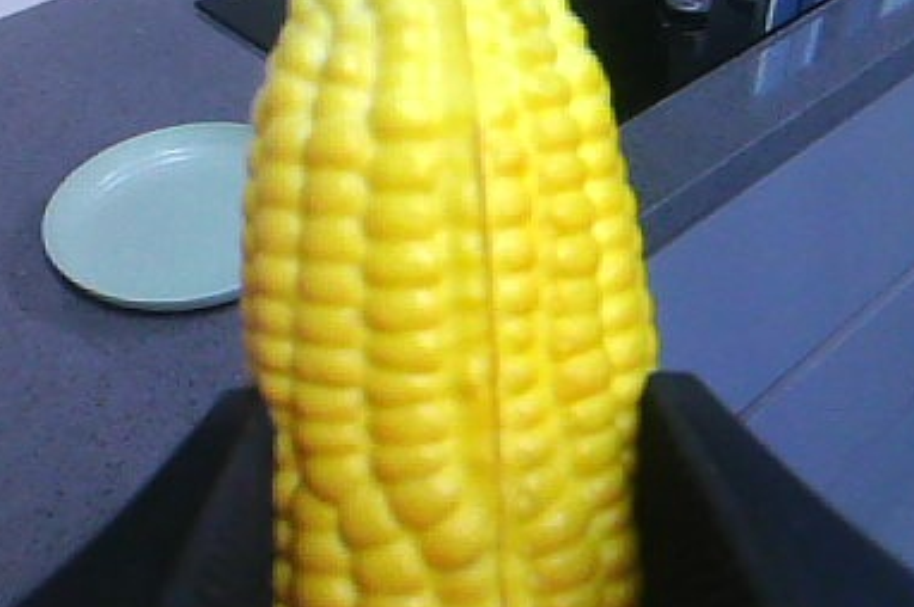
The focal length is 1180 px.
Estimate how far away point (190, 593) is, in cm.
8.2
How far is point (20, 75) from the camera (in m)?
0.931
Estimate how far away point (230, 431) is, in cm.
10.4
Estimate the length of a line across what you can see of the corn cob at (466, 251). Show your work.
Actual span ≈ 3.9 cm
Endpoints: (246, 256), (640, 248)
Span in pixels = √((640 - 246)² + (256 - 248)²) = 394 px
